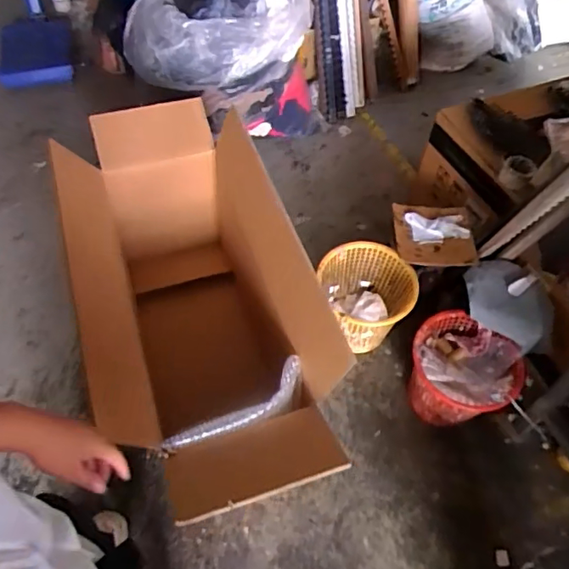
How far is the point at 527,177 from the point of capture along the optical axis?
4.523 feet

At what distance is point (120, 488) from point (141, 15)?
1.446 meters

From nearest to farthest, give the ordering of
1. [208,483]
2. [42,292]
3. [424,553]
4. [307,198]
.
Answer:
[208,483] → [424,553] → [42,292] → [307,198]

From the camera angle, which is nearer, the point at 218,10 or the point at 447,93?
the point at 218,10

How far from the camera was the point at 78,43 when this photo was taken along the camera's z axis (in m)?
2.120

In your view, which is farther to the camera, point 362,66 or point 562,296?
point 362,66

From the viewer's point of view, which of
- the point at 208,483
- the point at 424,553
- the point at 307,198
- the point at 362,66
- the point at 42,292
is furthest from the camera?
the point at 362,66

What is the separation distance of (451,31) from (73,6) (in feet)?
5.560

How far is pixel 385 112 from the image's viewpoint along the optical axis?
7.357 ft

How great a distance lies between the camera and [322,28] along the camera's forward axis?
201.8 cm

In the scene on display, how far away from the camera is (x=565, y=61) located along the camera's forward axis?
2.353 metres

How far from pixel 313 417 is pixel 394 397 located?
0.511 meters

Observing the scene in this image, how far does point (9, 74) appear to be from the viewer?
6.627ft

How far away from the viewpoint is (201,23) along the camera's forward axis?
1650mm

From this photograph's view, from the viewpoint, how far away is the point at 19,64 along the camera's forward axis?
2043 millimetres

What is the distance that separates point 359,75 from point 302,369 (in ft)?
4.892

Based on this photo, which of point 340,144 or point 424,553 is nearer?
point 424,553

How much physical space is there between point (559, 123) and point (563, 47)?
1184 mm

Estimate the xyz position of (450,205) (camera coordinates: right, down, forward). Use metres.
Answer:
(0.510, -0.241, 1.637)

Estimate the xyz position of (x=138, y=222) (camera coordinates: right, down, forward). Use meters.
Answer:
(-0.439, -0.186, 1.605)

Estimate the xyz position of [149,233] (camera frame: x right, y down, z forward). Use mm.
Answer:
(-412, -157, 1632)

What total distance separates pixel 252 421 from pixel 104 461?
46.4 cm

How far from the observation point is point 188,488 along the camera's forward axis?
3.072 feet
